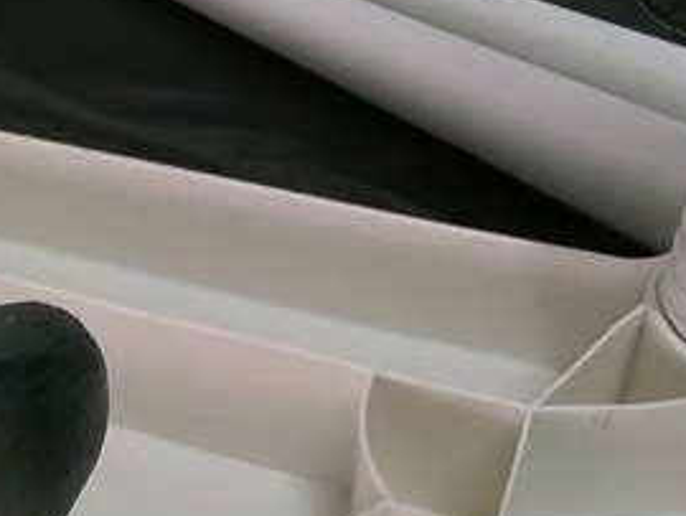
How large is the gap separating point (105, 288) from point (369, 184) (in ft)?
0.365

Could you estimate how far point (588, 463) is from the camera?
203mm

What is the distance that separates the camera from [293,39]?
0.395 meters

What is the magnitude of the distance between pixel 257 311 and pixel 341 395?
5.5cm

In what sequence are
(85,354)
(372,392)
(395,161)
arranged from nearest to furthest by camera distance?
(85,354), (372,392), (395,161)

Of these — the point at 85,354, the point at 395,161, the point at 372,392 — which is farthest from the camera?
the point at 395,161

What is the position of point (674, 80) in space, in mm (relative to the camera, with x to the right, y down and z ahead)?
(111, -60, 345)

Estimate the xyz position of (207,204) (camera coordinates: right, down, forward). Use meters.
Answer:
(-0.034, -0.014, 0.258)

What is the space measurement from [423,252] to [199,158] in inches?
5.18

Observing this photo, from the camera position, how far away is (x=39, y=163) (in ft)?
0.861

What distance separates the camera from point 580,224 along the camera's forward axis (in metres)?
0.335

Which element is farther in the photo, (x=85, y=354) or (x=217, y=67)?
(x=217, y=67)

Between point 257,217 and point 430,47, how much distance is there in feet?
0.454

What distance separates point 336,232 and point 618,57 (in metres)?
0.158

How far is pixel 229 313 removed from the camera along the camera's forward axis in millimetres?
264

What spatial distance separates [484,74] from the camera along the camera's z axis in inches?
13.91

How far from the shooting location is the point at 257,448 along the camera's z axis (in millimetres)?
229

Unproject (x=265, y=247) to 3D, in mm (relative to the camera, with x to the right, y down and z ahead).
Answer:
(-19, -3, 260)

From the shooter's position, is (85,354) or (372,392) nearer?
(85,354)

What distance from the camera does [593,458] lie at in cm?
20.3

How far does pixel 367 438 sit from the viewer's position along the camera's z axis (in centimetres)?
21.3

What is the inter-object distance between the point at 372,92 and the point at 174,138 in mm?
74
